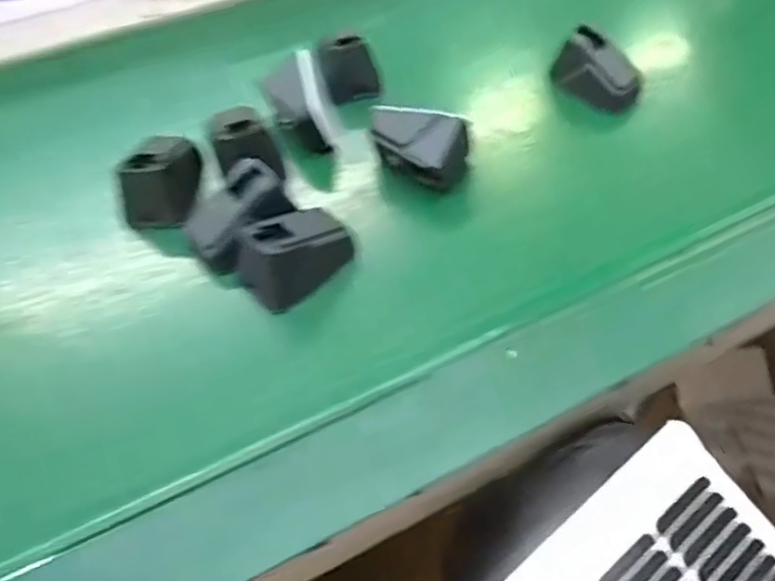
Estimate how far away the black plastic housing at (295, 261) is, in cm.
39.5
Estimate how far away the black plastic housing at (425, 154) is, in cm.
44.6
